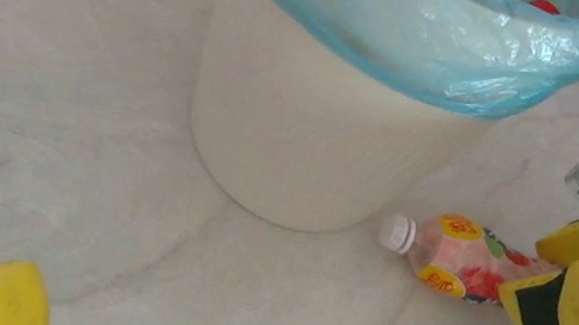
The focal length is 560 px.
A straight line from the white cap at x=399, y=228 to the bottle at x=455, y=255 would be 5.1 centimetres long.
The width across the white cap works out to 2.9 centimetres.
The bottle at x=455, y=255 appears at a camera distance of 45.6 centimetres.
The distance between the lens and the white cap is 46.1 centimetres.
